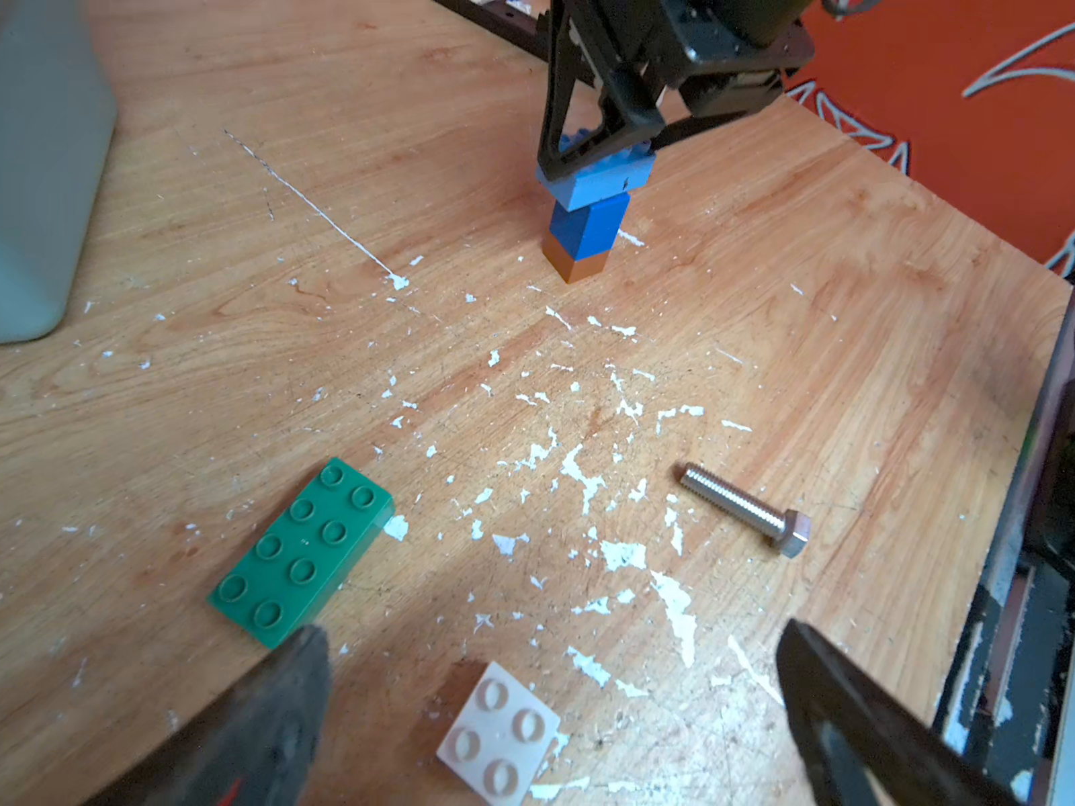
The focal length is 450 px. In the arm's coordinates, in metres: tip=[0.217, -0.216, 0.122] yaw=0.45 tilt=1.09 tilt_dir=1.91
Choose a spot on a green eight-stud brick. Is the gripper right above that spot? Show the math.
Green eight-stud brick: pixel (303, 551)
Going straight down, the gripper lands at: (501, 678)
Gap right in the picture ≈ -0.080 m
Gap up in the picture ≈ 0.040 m
Picture right, in the arm's axes = (cos(yaw), sin(yaw)) = (cos(0.45), sin(0.45)) = (0.900, 0.435)
Picture up, in the arm's axes = (-sin(yaw), cos(yaw)) = (-0.435, 0.900)
Move = gap right × picture right + gap up × picture up = -0.080 × (0.900, 0.435) + 0.040 × (-0.435, 0.900) = (-0.089, 0.001) m
Target = tip + move = (0.217, -0.216) + (-0.089, 0.001) = (0.128, -0.215) m
Length of the move = √((-0.089)² + 0.001²) = 0.089 m
Lined up (within 0.02 m)? 0.089 ≥ 0.02, so no
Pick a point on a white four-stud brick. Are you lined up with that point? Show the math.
White four-stud brick: pixel (500, 732)
Going straight down, the gripper lands at: (501, 678)
Gap right in the picture ≈ 0.000 m
Gap up in the picture ≈ -0.016 m
Picture right, in the arm's axes = (cos(yaw), sin(yaw)) = (cos(0.45), sin(0.45)) = (0.900, 0.435)
Picture up, in the arm's axes = (-sin(yaw), cos(yaw)) = (-0.435, 0.900)
Move = gap right × picture right + gap up × picture up = 0.000 × (0.900, 0.435) + (-0.016) × (-0.435, 0.900) = (0.007, -0.014) m
Target = tip + move = (0.217, -0.216) + (0.007, -0.014) = (0.224, -0.230) m
Length of the move = √(0.007² + (-0.014)²) = 0.016 m
Lined up (within 0.02 m)? 0.016 < 0.02, so yes
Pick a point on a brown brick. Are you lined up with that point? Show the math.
Brown brick: pixel (579, 269)
Going straight down, the gripper lands at: (501, 678)
Gap right in the picture ≈ 0.041 m
Gap up in the picture ≈ 0.222 m
Picture right, in the arm's axes = (cos(yaw), sin(yaw)) = (cos(0.45), sin(0.45)) = (0.900, 0.435)
Picture up, in the arm's axes = (-sin(yaw), cos(yaw)) = (-0.435, 0.900)
Move = gap right × picture right + gap up × picture up = 0.041 × (0.900, 0.435) + 0.222 × (-0.435, 0.900) = (-0.060, 0.218) m
Target = tip + move = (0.217, -0.216) + (-0.060, 0.218) = (0.157, 0.002) m
Length of the move = √((-0.060)² + 0.218²) = 0.226 m
Lined up (within 0.02 m)? 0.226 ≥ 0.02, so no
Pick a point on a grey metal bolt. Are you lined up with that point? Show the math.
Grey metal bolt: pixel (744, 510)
Going straight down, the gripper lands at: (501, 678)
Gap right in the picture ≈ 0.122 m
Gap up in the picture ≈ 0.071 m
Picture right, in the arm's axes = (cos(yaw), sin(yaw)) = (cos(0.45), sin(0.45)) = (0.900, 0.435)
Picture up, in the arm's axes = (-sin(yaw), cos(yaw)) = (-0.435, 0.900)
Move = gap right × picture right + gap up × picture up = 0.122 × (0.900, 0.435) + 0.071 × (-0.435, 0.900) = (0.079, 0.117) m
Target = tip + move = (0.217, -0.216) + (0.079, 0.117) = (0.296, -0.099) m
Length of the move = √(0.079² + 0.117²) = 0.141 m
Lined up (within 0.02 m)? 0.141 ≥ 0.02, so no
